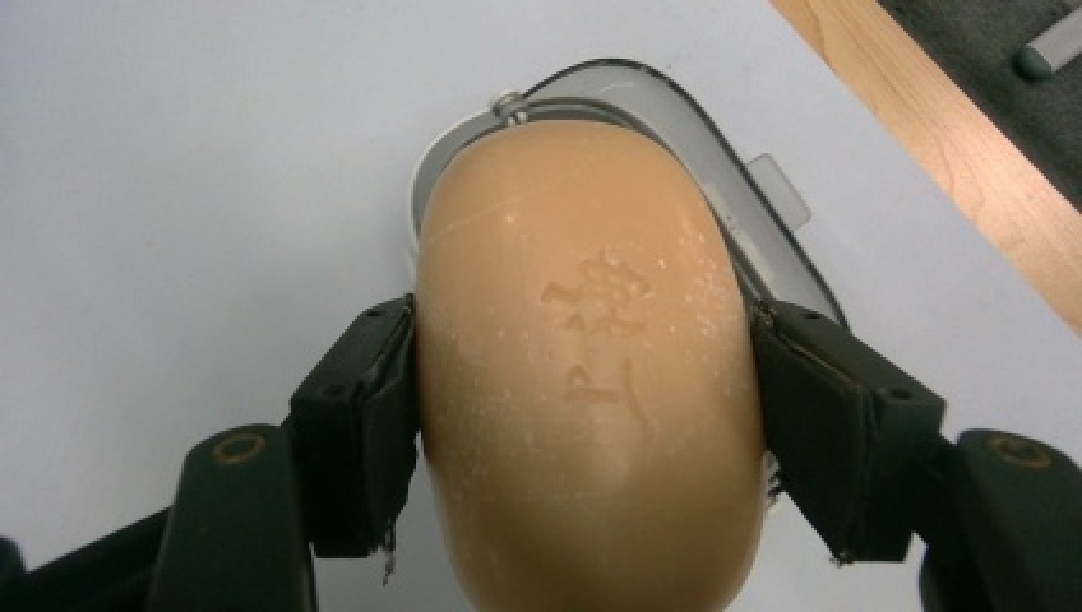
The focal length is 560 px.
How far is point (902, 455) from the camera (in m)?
0.068
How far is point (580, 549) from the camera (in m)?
0.073
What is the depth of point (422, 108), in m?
0.205
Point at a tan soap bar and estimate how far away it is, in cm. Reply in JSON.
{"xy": [590, 427], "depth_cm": 7.4}
